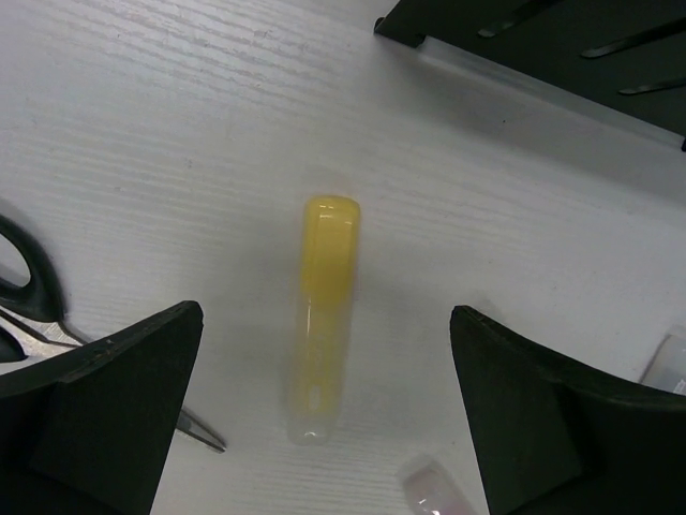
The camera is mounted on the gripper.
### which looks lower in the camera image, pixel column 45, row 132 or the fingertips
the fingertips

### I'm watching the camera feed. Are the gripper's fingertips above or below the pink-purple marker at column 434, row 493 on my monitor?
above

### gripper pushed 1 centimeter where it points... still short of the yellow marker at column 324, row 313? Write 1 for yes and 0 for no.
1

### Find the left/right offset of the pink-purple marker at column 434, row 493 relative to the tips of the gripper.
6.0 centimeters to the right

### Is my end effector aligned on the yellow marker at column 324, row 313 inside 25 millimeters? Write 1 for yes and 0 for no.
0

